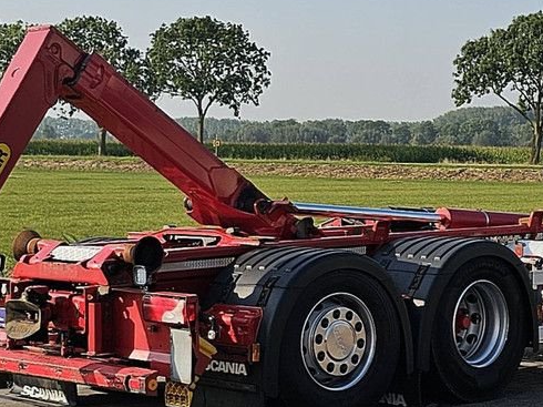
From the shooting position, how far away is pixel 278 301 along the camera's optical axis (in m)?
8.73

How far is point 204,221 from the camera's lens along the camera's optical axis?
10.7 metres

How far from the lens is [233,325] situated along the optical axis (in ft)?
28.4

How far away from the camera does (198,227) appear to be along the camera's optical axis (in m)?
11.1

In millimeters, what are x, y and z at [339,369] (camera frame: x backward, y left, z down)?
(-9155, -441, 1071)

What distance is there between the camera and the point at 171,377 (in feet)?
28.1

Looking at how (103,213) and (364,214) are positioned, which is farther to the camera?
(103,213)

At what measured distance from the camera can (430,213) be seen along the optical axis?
37.0ft

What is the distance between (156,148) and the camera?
10.3 metres

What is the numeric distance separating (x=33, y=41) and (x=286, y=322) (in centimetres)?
264

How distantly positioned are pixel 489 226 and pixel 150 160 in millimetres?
2726

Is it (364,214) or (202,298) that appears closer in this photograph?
(202,298)

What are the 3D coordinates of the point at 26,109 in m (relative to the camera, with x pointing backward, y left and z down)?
(-9.48, 1.62, -0.63)

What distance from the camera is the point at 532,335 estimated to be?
10.4 meters

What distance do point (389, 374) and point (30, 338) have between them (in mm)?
2350

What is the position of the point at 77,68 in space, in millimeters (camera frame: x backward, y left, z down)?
(-9732, 1325, -925)

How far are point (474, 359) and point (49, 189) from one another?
46.2m

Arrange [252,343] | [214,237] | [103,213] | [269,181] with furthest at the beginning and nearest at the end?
[269,181] > [103,213] > [214,237] > [252,343]

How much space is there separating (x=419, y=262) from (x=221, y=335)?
5.63 feet

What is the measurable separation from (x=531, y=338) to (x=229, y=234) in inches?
93.0

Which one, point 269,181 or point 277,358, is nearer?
point 277,358

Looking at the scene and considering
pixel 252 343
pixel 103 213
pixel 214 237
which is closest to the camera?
pixel 252 343

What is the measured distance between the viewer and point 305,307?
29.1 feet
